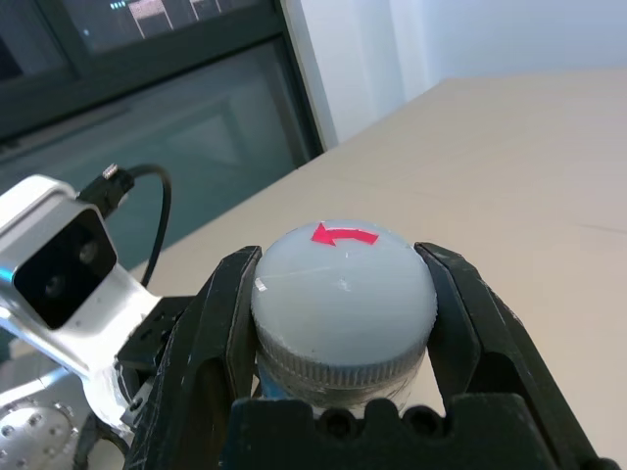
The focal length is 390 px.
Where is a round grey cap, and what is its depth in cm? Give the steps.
Location: (343, 300)
Edges: (254, 315), (435, 315)
Size in the image = 435 - 254 = 181 px
True size ≈ 4.8 cm
Distance = focal length * true size / size in the image = 390 * 4.8 / 181 = 10.3 cm
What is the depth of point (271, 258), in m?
0.113
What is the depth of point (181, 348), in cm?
8.1
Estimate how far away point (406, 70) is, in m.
1.099
